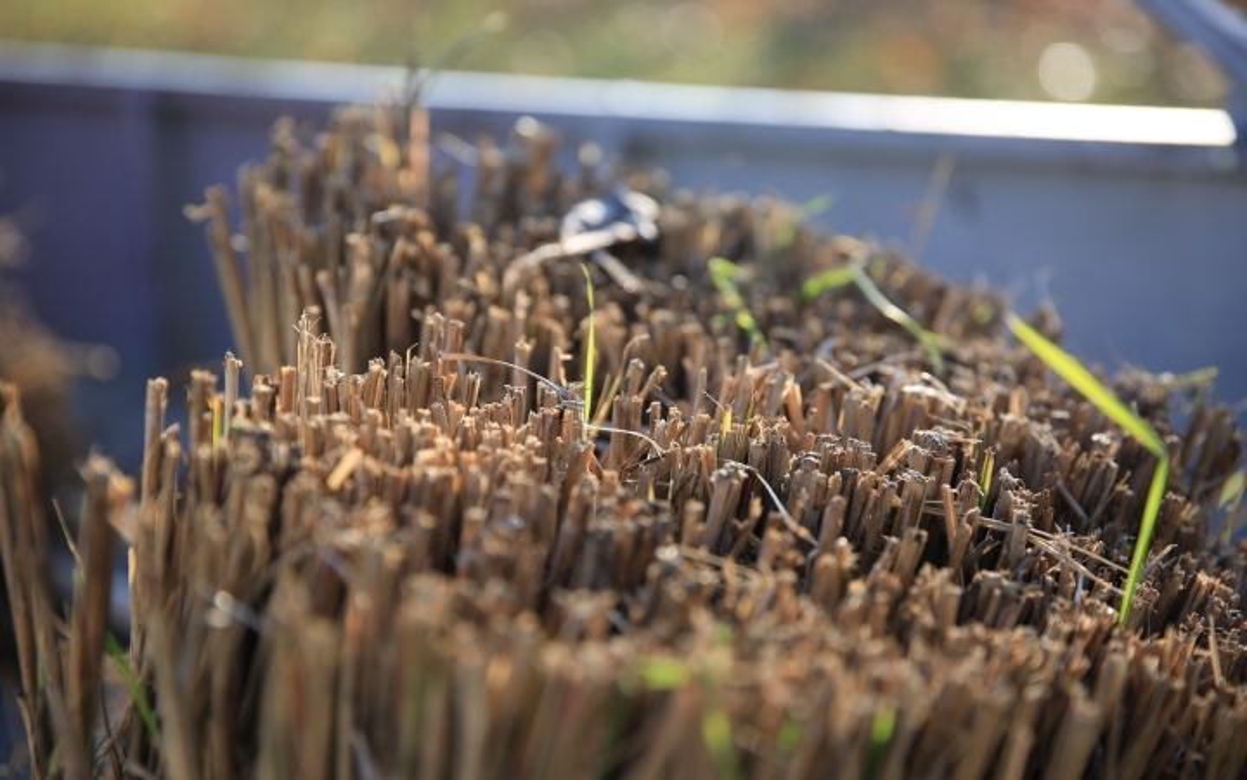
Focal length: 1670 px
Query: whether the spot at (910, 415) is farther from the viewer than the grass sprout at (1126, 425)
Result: Yes.
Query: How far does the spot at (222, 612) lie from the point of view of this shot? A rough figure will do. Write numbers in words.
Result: Fifty centimetres.
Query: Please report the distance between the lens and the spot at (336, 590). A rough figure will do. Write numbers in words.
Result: Fifty-one centimetres.
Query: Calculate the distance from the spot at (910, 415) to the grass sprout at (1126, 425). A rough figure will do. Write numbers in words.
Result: Twelve centimetres.
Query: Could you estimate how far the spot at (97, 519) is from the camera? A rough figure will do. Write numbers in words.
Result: Fifty-three centimetres.
